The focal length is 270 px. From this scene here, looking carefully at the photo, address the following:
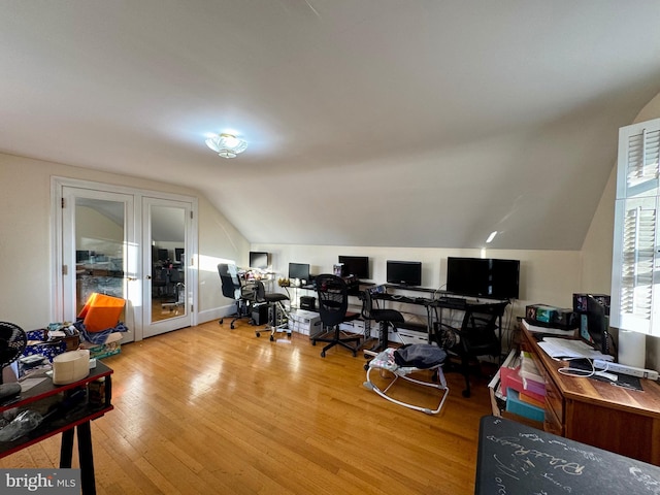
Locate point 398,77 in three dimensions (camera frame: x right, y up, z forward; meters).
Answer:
(0.37, 0.90, 1.44)

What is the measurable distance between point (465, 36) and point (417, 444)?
98.7 inches

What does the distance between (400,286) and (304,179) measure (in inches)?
81.4

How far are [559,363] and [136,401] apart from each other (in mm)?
3348

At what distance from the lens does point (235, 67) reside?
137 cm

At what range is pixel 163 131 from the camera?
87.4 inches

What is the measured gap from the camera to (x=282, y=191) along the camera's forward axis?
3.88m

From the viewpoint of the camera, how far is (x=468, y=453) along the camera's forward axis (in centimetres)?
192

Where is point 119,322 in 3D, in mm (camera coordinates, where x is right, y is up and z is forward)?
(-2919, -1035, 3738)

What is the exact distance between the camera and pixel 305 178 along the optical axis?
11.3ft

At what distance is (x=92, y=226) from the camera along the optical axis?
11.7ft

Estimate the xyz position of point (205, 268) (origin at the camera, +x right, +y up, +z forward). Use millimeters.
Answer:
(-2250, -383, 4891)

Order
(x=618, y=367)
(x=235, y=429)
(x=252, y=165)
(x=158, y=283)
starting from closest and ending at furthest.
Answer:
(x=618, y=367) → (x=235, y=429) → (x=252, y=165) → (x=158, y=283)

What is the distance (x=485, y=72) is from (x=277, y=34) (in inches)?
40.9

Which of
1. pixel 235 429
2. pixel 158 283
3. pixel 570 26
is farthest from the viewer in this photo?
pixel 158 283

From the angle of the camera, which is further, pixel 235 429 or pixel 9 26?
pixel 235 429

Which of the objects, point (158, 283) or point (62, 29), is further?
point (158, 283)

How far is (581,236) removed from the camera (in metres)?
2.90

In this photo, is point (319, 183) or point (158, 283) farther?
point (158, 283)

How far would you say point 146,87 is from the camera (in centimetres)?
157

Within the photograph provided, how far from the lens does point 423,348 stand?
8.95 ft

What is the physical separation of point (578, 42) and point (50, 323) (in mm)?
5112

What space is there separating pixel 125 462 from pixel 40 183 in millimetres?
3239
